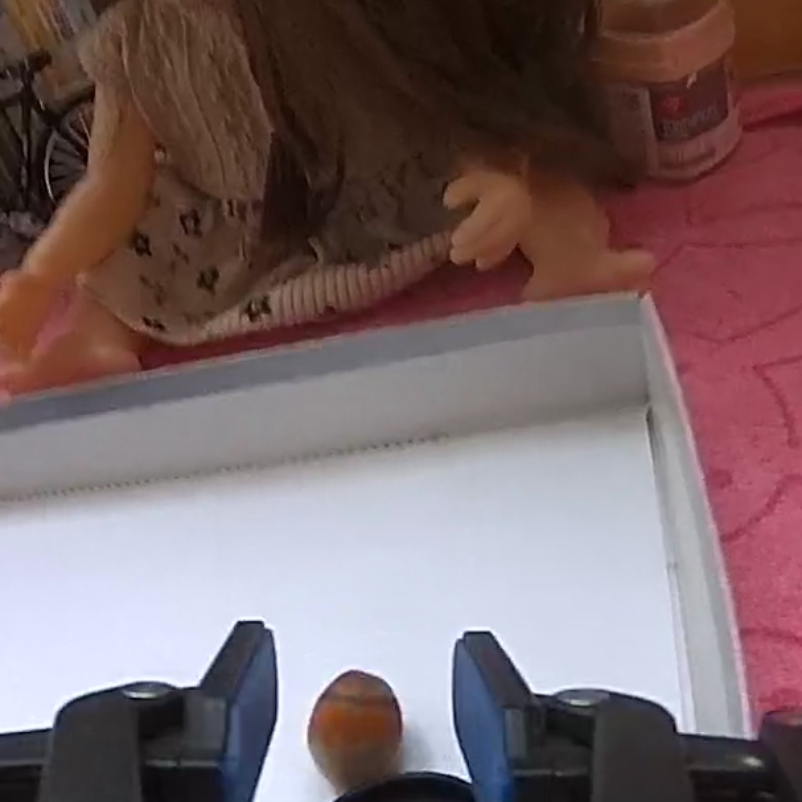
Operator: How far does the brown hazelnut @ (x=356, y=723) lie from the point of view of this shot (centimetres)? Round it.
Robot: I'd estimate 18 centimetres.
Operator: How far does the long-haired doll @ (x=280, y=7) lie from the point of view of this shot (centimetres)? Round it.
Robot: I'd estimate 24 centimetres.
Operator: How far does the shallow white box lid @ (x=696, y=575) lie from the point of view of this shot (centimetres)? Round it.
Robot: I'd estimate 17 centimetres.
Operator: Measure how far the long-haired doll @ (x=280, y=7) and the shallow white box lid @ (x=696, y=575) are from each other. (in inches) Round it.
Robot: Roughly 7 inches.
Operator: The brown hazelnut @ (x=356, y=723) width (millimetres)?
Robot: Just about 19 millimetres.
